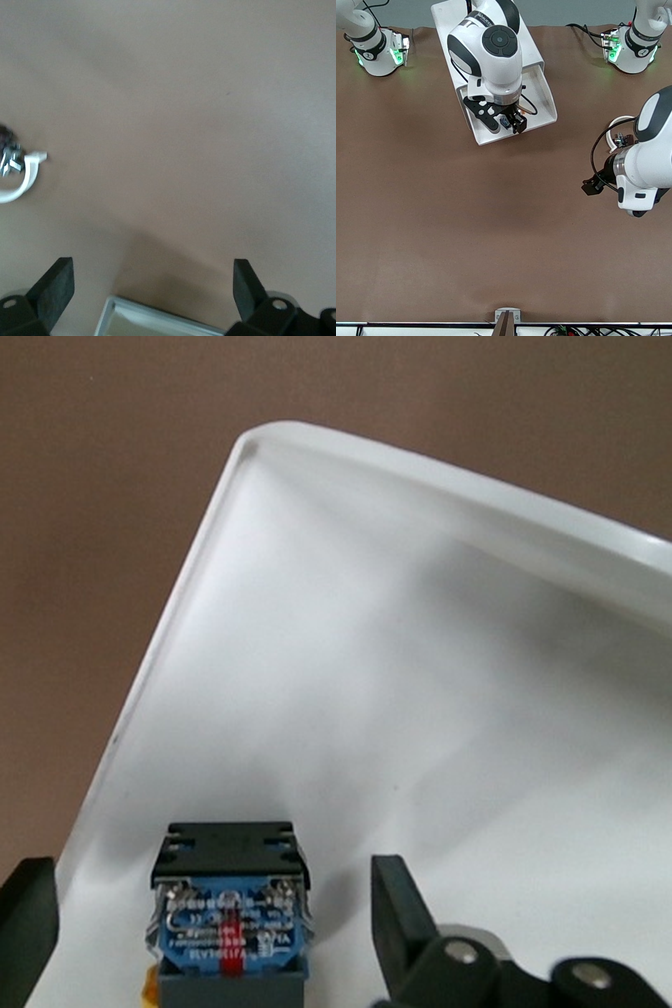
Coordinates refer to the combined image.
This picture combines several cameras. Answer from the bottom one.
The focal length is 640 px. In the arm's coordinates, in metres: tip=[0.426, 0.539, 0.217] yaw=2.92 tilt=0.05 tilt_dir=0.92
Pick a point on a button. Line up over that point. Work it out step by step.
Button: at (225, 926)
Spot straight below the gripper: (212, 874)
Gap right in the picture: about 0.005 m
Gap up in the picture: about 0.002 m
Picture right, in the arm's axes = (cos(yaw), sin(yaw)) = (cos(2.92), sin(2.92)) = (-0.976, 0.220)
Picture up, in the arm's axes = (-sin(yaw), cos(yaw)) = (-0.220, -0.976)
Move = gap right * picture right + gap up * picture up = 0.005 * (-0.976, 0.220) + 0.002 * (-0.220, -0.976) = (-0.005, -0.001) m
Target = tip + move = (0.426, 0.539) + (-0.005, -0.001) = (0.421, 0.538) m
Length of the move = sqrt((-0.005)^2 + (-0.001)^2) = 0.005 m
Already lined up (within 0.02 m)? 0.005 < 0.02, so yes
